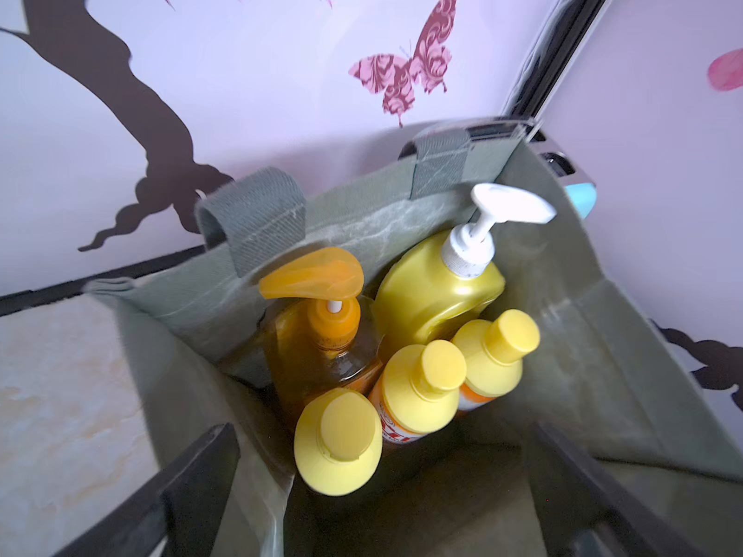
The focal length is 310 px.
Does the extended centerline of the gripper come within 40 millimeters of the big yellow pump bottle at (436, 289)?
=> No
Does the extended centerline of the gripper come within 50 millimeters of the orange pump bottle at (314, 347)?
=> No
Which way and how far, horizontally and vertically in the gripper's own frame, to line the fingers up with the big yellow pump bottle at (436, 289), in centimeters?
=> 4.6 centimeters to the right, 3.7 centimeters down
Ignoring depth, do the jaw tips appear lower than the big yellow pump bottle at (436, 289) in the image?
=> Yes
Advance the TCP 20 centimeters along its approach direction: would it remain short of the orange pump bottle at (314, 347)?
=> No
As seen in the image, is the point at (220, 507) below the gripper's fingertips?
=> Yes
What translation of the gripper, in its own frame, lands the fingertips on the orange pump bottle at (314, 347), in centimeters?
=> 4.5 centimeters to the left, 5.7 centimeters down, 10.9 centimeters forward
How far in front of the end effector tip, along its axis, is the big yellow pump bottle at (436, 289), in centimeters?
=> Approx. 14.9 centimeters
